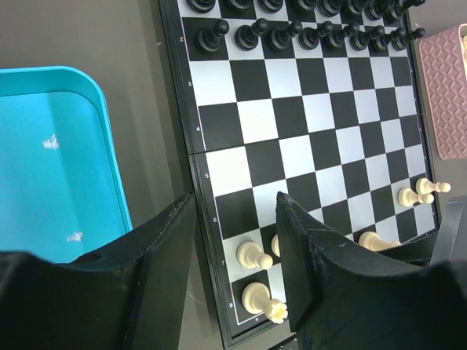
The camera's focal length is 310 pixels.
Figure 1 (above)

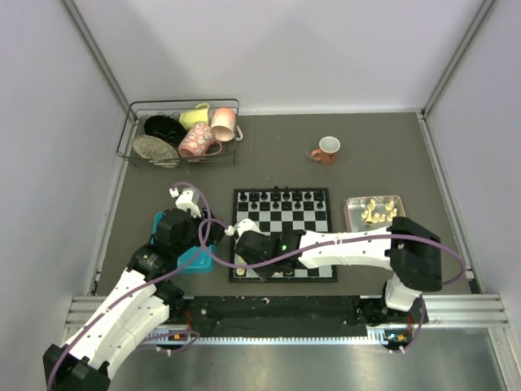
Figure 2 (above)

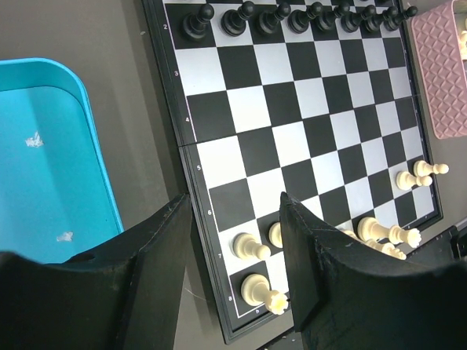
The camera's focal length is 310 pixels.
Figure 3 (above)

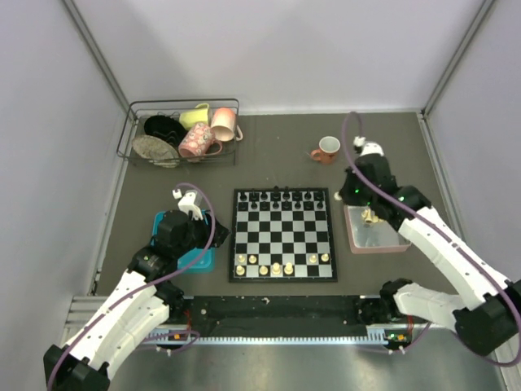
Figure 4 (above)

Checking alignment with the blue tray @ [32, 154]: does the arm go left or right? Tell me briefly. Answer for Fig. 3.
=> From what I can see, left.
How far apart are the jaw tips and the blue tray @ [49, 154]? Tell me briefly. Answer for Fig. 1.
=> My estimate: 14.2 cm.
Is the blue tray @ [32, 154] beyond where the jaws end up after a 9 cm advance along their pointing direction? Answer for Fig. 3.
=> No
